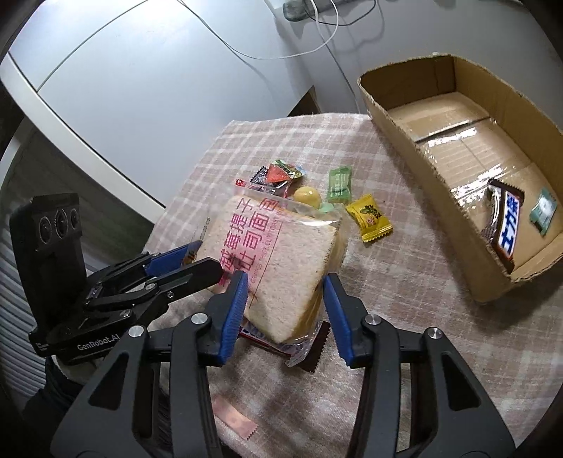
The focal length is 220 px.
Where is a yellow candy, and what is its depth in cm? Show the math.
Location: (305, 194)
Edges: (295, 191), (321, 200)
Size in pixels = √((321 - 295)² + (200 - 191)²) = 28 px
Physical size ≈ 2.6 cm
Distance from the camera = focal length × physical size / size in pixels = 220 × 2.6 / 28 = 20.4 cm
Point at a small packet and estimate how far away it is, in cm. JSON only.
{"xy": [374, 224], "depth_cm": 16.8}
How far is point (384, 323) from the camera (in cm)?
7.3
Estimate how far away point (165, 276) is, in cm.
12.1
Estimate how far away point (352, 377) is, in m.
0.119
